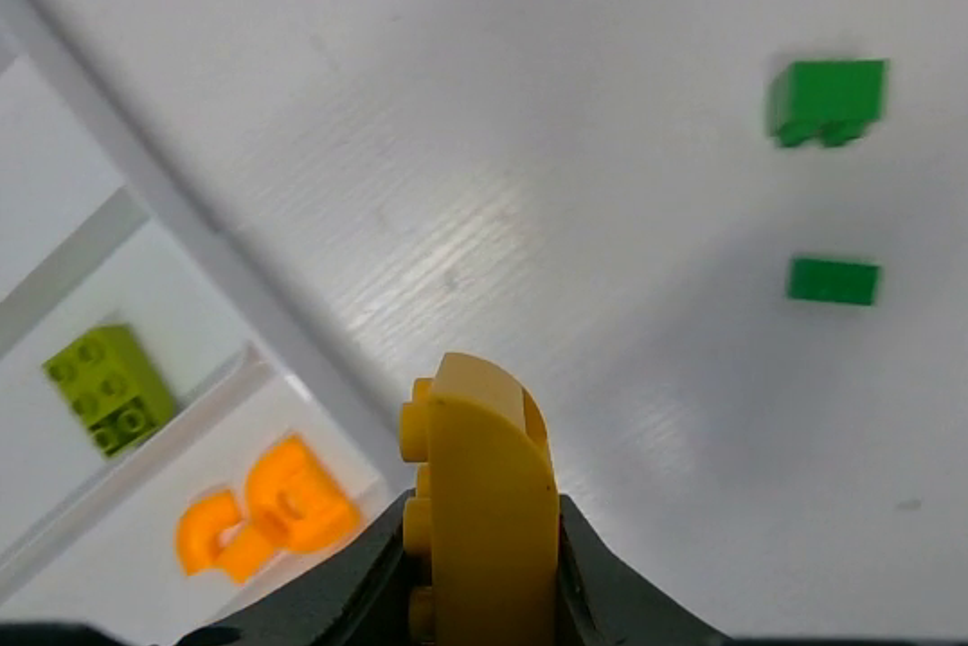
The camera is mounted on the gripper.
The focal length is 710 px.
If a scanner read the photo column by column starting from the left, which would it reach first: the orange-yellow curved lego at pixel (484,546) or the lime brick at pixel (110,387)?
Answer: the lime brick
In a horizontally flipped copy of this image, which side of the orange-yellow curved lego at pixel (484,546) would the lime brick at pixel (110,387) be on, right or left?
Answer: right
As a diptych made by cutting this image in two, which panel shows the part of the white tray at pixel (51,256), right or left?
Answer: left
